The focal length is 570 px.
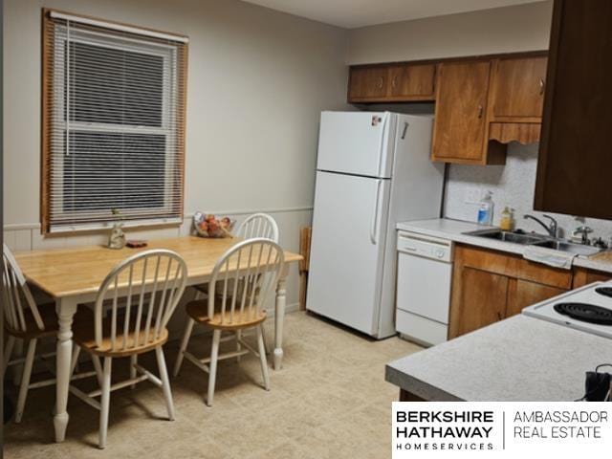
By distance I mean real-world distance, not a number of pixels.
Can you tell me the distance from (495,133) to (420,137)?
563 millimetres

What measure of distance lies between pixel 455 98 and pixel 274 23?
1452mm

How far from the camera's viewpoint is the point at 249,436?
2.84m

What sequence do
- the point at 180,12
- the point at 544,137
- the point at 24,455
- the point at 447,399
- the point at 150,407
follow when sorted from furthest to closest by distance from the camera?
the point at 180,12 > the point at 150,407 > the point at 24,455 > the point at 447,399 > the point at 544,137

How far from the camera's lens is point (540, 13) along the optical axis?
142 inches

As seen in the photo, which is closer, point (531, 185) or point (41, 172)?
point (41, 172)

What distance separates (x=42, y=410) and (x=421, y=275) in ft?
8.41

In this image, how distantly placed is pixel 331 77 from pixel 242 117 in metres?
1.00

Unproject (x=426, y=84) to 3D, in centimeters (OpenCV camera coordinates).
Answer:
(92, -111, 435)

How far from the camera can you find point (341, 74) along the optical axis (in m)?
4.86

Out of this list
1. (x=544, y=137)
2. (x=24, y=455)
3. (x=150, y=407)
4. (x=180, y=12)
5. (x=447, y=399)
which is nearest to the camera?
(x=544, y=137)

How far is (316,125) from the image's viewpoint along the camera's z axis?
4.72 metres

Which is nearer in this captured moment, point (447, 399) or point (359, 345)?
point (447, 399)

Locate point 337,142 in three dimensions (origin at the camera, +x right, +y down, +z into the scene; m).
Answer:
(0.24, -0.67, 4.38)

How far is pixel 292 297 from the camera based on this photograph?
480 cm

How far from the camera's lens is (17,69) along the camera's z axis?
3.10 metres

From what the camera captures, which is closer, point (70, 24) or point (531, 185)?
point (70, 24)

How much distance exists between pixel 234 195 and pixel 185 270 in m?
1.54

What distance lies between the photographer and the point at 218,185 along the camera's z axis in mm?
4137

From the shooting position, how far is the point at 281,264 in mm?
3307

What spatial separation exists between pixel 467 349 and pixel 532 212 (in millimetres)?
2607

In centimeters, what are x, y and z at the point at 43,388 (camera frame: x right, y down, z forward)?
(-148, 90, 321)

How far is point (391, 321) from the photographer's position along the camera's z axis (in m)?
4.37
